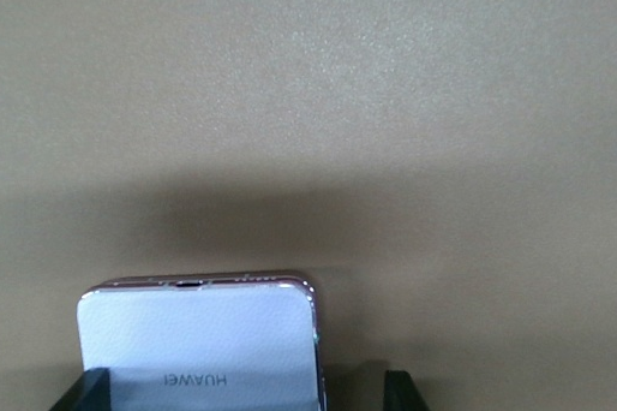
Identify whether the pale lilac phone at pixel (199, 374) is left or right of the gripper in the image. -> left
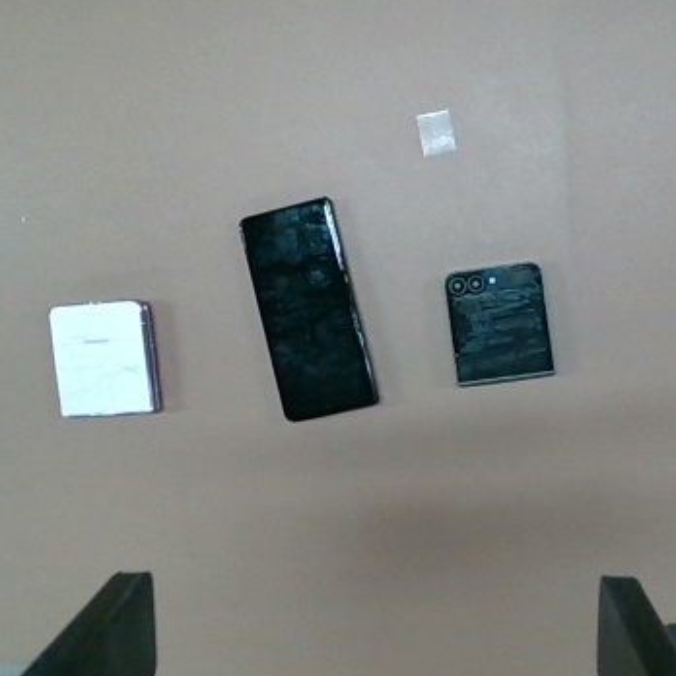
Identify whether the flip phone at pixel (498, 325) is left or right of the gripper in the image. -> right
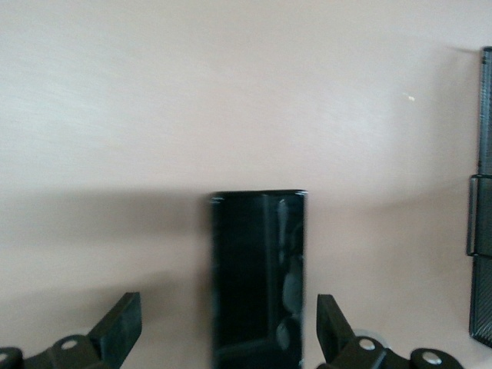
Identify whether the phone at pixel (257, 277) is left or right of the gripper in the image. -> right
